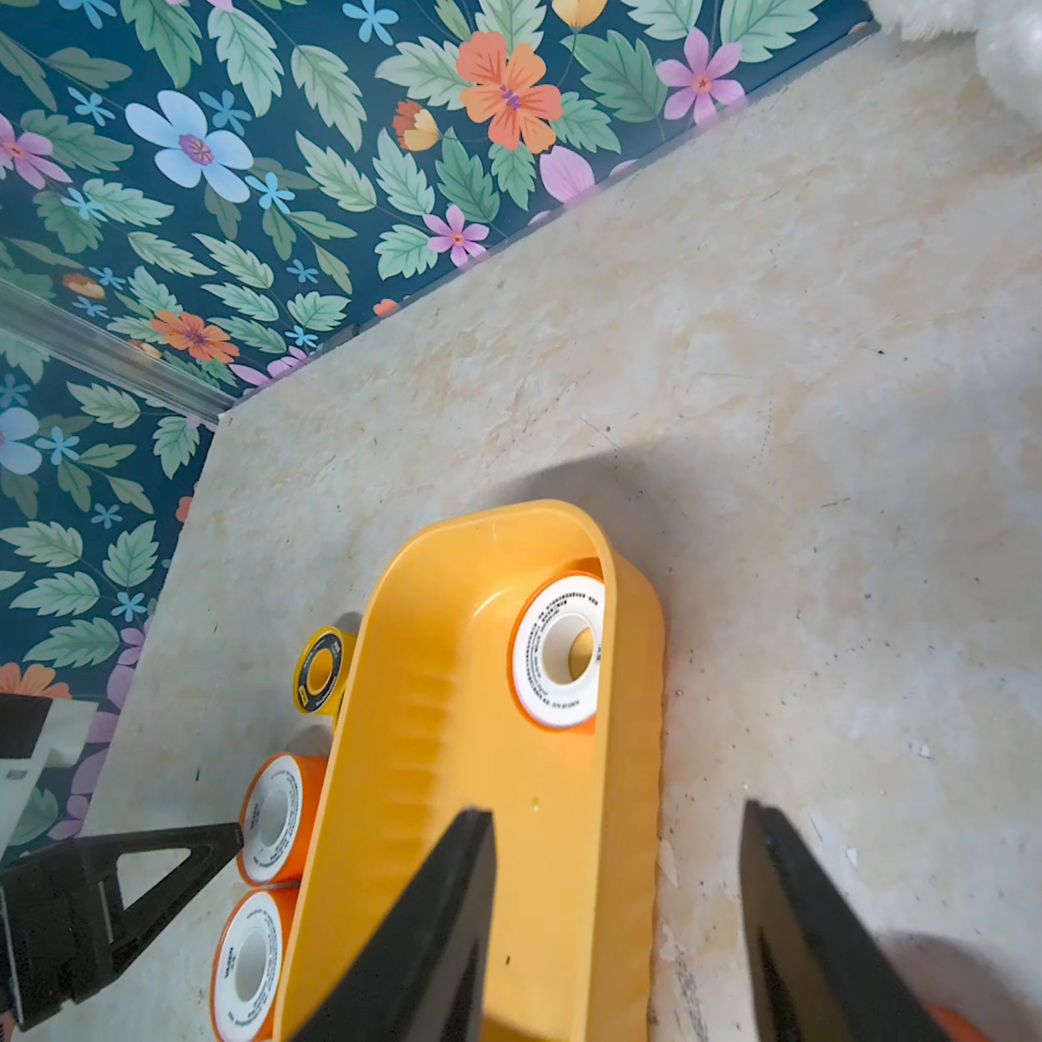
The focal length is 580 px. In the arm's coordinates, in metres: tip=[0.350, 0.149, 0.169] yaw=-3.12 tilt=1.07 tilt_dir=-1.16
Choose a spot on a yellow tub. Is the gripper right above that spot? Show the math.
Yellow tub: at (437, 750)
Where the gripper would land: (851, 842)
Offset right in the picture ≈ -0.206 m
Offset up in the picture ≈ 0.039 m
Picture right, in the arm's axes = (cos(yaw), sin(yaw)) = (cos(-3.12), sin(-3.12)) = (-1.000, -0.022)
Picture up, in the arm's axes = (-sin(yaw), cos(yaw)) = (0.022, -1.000)
Move = offset right · picture right + offset up · picture up = -0.206 · (-1.000, -0.022) + 0.039 · (0.022, -1.000) = (0.207, -0.034) m
New position = tip + move = (0.350, 0.149) + (0.207, -0.034) = (0.557, 0.115) m
Distance to move = √(0.207² + (-0.034)²) = 0.210 m
Lined up (within 0.02 m)? 0.210 ≥ 0.02, so no
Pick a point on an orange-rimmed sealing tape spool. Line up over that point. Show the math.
Orange-rimmed sealing tape spool: at (280, 805)
Where the gripper would land: (851, 842)
Offset right in the picture ≈ -0.341 m
Offset up in the picture ≈ 0.016 m
Picture right, in the arm's axes = (cos(yaw), sin(yaw)) = (cos(-3.12), sin(-3.12)) = (-1.000, -0.022)
Picture up, in the arm's axes = (-sin(yaw), cos(yaw)) = (0.022, -1.000)
Move = offset right · picture right + offset up · picture up = -0.341 · (-1.000, -0.022) + 0.016 · (0.022, -1.000) = (0.341, -0.008) m
New position = tip + move = (0.350, 0.149) + (0.341, -0.008) = (0.691, 0.141) m
Distance to move = √(0.341² + (-0.008)²) = 0.341 m
Lined up to begin with (within 0.02 m)? 0.341 ≥ 0.02, so no
